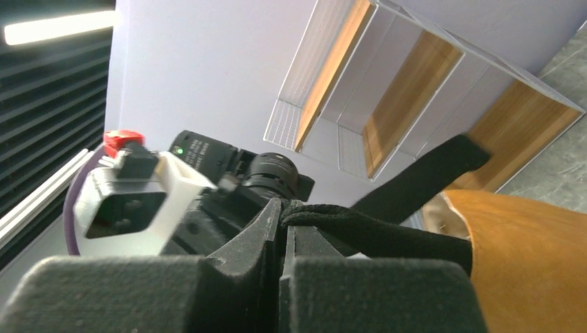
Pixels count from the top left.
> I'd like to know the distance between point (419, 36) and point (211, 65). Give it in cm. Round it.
48
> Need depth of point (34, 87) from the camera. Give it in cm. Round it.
223
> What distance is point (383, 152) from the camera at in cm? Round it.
62
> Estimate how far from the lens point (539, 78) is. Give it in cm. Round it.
62
